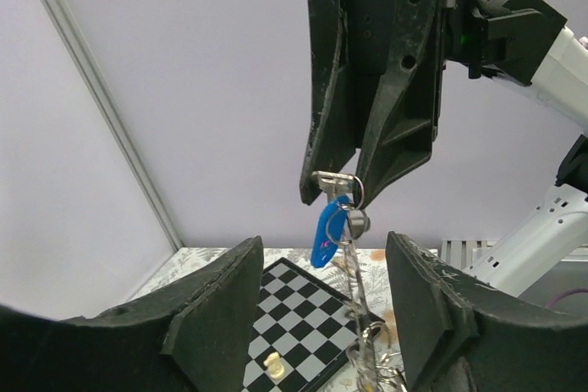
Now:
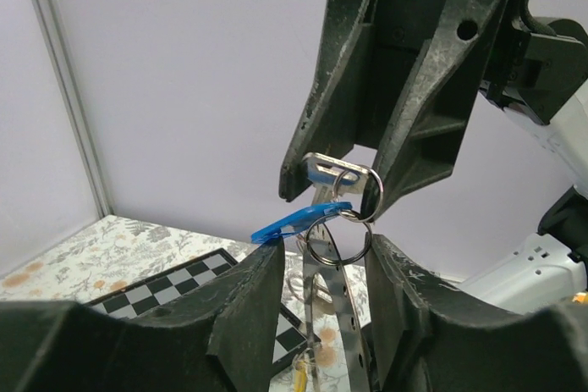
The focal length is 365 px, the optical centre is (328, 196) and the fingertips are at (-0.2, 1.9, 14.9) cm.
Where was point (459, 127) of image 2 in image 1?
[425, 125]
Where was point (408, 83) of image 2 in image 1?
[372, 110]
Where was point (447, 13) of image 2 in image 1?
[392, 53]
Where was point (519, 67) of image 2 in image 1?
[487, 47]
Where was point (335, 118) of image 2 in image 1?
[331, 141]
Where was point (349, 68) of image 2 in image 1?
[334, 104]
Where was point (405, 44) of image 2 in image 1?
[375, 71]
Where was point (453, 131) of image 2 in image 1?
[419, 130]
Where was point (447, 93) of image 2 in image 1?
[410, 103]
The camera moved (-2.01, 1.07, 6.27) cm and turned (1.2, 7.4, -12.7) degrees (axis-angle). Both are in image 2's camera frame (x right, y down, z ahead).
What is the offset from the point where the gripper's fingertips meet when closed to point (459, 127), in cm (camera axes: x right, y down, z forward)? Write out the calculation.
Match in image 1: (425, 125)
Lens distortion: small
Without the rotation = (425, 125) rotated by (-1.2, -7.4, 12.7) degrees = (388, 152)
Disparity in x = 388 - 459 = -71 px
Pixels from centre = 388 - 328 = 60 px
Depth = (focal length * move right - pixels from centre * move ahead) / disparity = (365 * (-2.01) - 60 * 6.27) / (-71) = (-733.65 - 376.2) / (-71) = -1109.85 / (-71) = 15.6 cm
Right of the camera = (x - centre x) * depth / focal length = (459 - 328) * 15.6 / 365 = 5.6 cm
Down from the camera = (y - centre y) * depth / focal length = (127 - 196) * 15.6 / 365 = -2.9 cm
From the fingertips = (right, down, depth) - fingertips = (5.6, -2.9, 15.6) - (-0.2, 1.9, 14.9) = (5.8, -4.8, 0.7) cm
Would closing now pinch that exact spot? no
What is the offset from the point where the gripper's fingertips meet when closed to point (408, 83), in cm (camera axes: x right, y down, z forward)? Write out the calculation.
Match in image 1: (372, 110)
Lens distortion: small
Without the rotation = (372, 110) rotated by (-1.2, -7.4, 12.7) degrees = (342, 125)
Disparity in x = 342 - 408 = -66 px
Pixels from centre = 342 - 328 = 14 px
Depth = (focal length * move right - pixels from centre * move ahead) / disparity = (365 * (-2.01) - 14 * 6.27) / (-66) = (-733.65 - 87.78) / (-66) = -821.43 / (-66) = 12.4 cm
Right of the camera = (x - centre x) * depth / focal length = (408 - 328) * 12.4 / 365 = 2.7 cm
Down from the camera = (y - centre y) * depth / focal length = (83 - 196) * 12.4 / 365 = -3.8 cm
From the fingertips = (right, down, depth) - fingertips = (2.7, -3.8, 12.4) - (-0.2, 1.9, 14.9) = (2.9, -5.7, -2.5) cm
Would closing now pinch that exact spot? no
